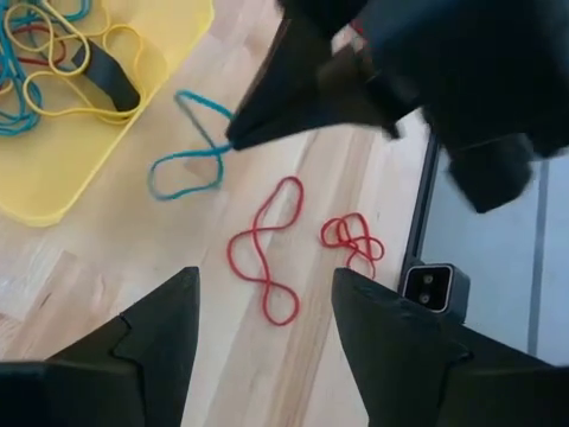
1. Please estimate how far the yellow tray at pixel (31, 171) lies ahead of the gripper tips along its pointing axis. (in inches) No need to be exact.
6 in
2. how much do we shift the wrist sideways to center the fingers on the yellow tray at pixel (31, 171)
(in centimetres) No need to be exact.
14 cm left
